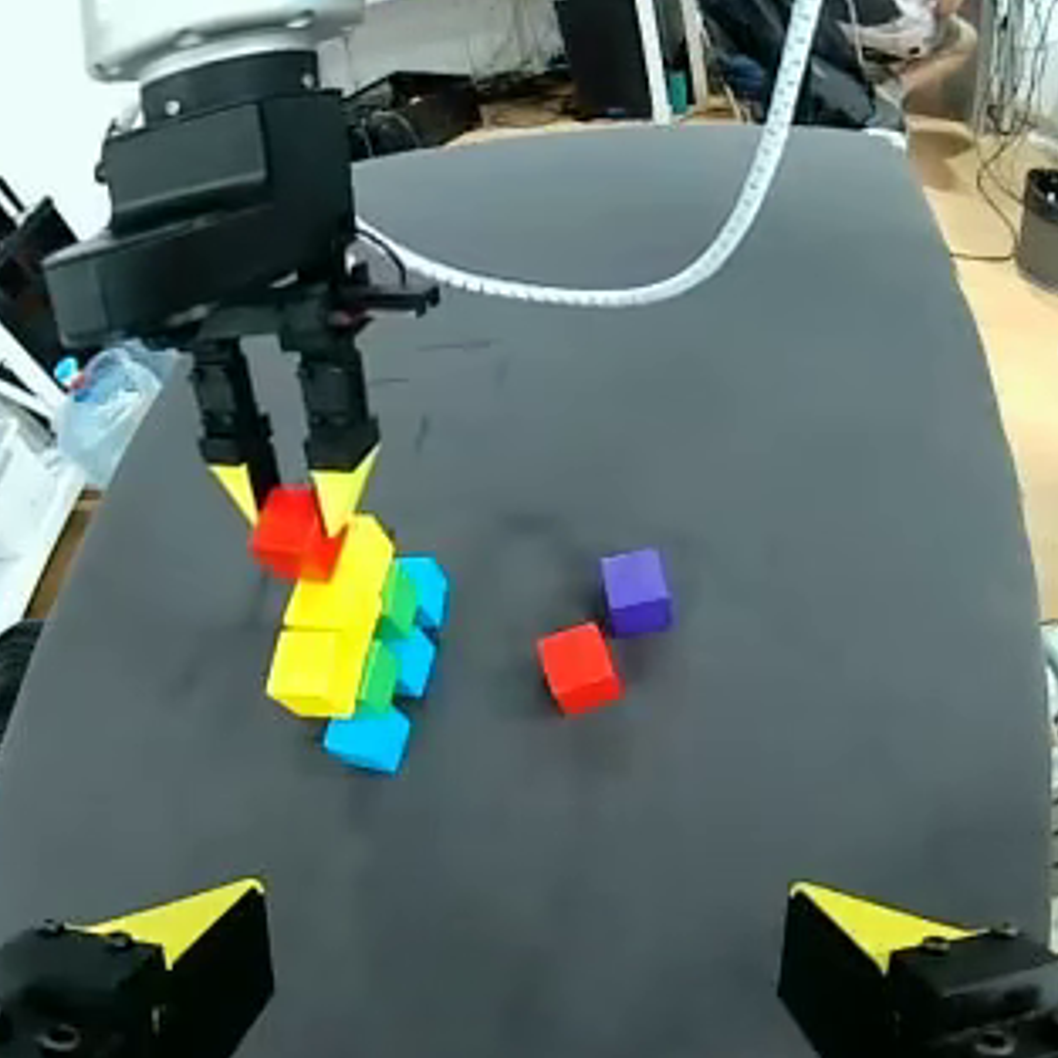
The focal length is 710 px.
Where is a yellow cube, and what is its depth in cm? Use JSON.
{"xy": [343, 603], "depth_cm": 30.9}
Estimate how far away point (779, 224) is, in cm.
49.3
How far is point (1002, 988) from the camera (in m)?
0.062
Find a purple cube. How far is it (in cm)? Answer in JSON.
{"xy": [637, 593], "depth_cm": 34.4}
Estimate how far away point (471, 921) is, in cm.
32.2
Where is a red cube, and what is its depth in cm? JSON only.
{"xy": [576, 654], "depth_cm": 33.8}
